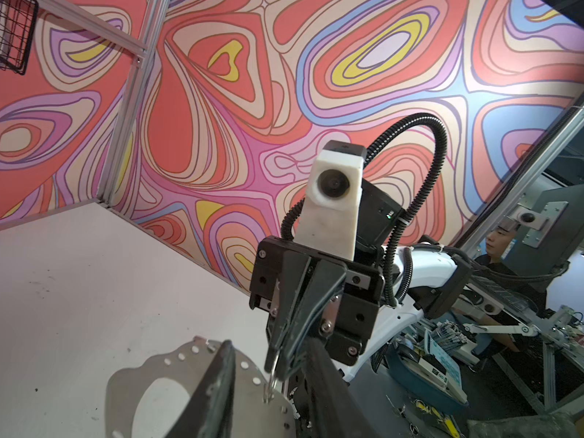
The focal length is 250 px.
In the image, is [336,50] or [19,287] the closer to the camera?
[19,287]

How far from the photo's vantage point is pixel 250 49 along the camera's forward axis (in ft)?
2.090

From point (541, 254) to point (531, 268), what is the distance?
0.036m

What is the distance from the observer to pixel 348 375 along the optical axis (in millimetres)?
481

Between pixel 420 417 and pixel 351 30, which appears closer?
pixel 351 30

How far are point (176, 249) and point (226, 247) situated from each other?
184 mm

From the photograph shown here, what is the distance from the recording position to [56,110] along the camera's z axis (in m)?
0.520

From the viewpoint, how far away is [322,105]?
657 mm

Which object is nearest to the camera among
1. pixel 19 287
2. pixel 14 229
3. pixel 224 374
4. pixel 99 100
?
pixel 224 374

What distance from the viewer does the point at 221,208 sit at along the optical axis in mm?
766

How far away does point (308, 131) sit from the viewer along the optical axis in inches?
26.74

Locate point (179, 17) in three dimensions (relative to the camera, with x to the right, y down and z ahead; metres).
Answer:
(-0.309, -0.511, 0.632)

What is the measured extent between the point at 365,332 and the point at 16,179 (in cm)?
76.9

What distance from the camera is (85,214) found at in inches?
25.78

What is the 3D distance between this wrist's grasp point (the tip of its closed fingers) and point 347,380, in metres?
0.479

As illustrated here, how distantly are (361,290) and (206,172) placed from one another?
65.7 cm

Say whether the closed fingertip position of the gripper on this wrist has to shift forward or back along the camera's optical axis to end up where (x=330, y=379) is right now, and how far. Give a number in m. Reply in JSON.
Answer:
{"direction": "back", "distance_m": 0.020}

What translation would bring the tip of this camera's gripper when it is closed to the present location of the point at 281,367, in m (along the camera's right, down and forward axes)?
(0.003, 0.018, 0.026)

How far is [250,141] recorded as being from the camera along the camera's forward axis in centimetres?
70.2

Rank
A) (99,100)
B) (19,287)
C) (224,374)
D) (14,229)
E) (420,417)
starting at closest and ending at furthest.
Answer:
(224,374) → (19,287) → (14,229) → (99,100) → (420,417)

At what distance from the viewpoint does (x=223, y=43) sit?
64.0 cm

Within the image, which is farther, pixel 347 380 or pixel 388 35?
pixel 388 35

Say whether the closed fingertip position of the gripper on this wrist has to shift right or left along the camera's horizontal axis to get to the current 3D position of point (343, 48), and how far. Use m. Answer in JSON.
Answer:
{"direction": "right", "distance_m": 0.134}

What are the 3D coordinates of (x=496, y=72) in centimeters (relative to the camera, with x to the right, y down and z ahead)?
(48.0, -32.4, 61.7)

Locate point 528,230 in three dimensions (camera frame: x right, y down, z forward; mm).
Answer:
(631, 27, 718)

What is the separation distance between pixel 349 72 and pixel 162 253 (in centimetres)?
69.7

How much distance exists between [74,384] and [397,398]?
797mm
